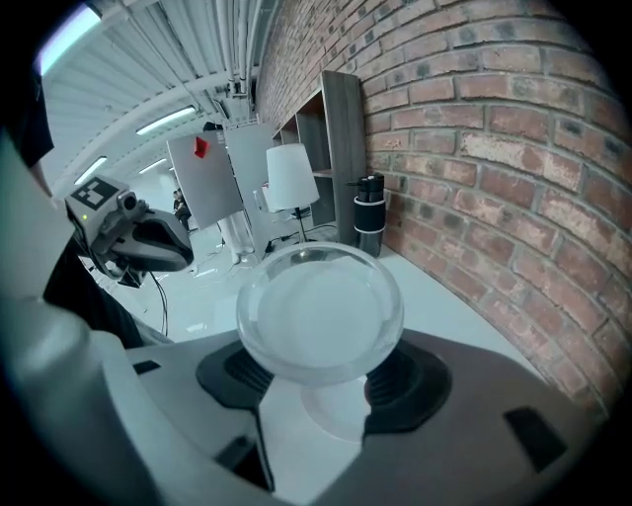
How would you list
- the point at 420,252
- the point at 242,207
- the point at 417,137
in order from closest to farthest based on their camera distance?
1. the point at 417,137
2. the point at 420,252
3. the point at 242,207

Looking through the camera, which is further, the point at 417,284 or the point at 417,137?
the point at 417,284

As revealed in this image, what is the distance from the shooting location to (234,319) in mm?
341

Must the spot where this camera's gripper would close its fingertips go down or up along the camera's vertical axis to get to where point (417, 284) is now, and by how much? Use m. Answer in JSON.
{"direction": "down", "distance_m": 0.031}

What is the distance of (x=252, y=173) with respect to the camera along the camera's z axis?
4.261 feet

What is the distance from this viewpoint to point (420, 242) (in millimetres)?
377

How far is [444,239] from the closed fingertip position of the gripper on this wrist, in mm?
378

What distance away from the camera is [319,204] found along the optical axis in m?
0.72

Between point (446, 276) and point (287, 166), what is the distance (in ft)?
1.69

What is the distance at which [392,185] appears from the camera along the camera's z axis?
0.40m

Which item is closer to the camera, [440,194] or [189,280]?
[440,194]

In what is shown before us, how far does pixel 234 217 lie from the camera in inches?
66.52

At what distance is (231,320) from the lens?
13.36 inches

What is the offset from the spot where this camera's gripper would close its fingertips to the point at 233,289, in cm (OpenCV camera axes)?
(-93.2, 33.5, 135.8)

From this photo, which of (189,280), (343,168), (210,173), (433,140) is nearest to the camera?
(433,140)

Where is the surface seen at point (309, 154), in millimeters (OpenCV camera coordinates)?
(-46, -435, 586)

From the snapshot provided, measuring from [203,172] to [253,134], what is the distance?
57.5cm

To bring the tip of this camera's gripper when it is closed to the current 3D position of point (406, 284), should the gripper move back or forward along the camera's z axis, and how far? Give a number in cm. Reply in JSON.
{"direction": "forward", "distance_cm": 26.2}

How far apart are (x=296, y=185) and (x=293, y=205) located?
56 mm

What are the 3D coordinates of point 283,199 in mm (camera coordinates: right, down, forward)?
(-102, -154, 401)

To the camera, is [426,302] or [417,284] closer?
[426,302]

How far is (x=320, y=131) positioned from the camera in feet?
1.80

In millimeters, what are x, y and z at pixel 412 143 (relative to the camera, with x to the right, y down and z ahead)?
(227, -270, 283)

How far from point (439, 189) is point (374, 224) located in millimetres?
186

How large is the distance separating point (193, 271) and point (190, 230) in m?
1.89

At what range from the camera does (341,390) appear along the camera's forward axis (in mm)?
202

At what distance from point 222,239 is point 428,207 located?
290.0 cm
